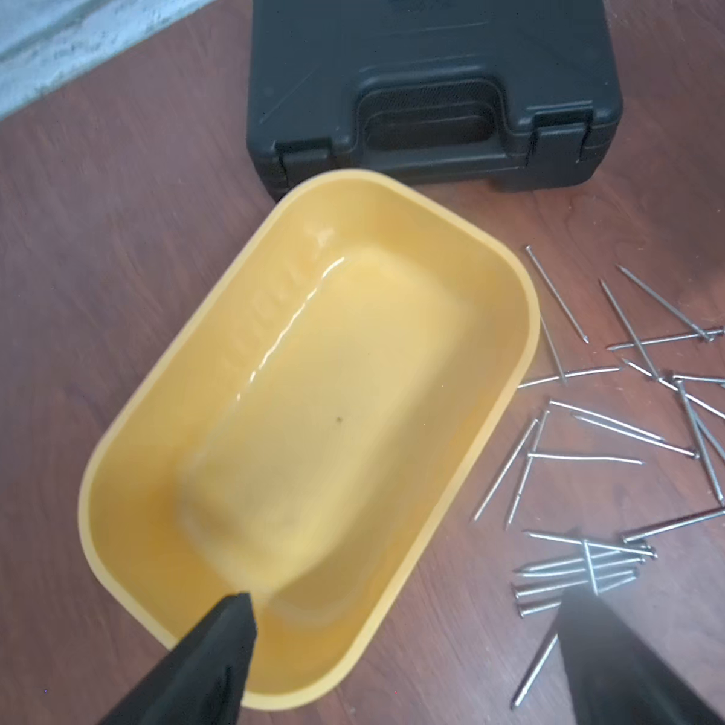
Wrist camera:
(1) How wide must the gripper open to fit around the yellow storage box?
(A) 16.5 cm
(B) 7.6 cm
(C) 11.2 cm
(D) 5.1 cm
Solution: (A)
(2) Of the two, the yellow storage box and the black moulded case, which one is farther back?
(A) the black moulded case
(B) the yellow storage box
Solution: (A)
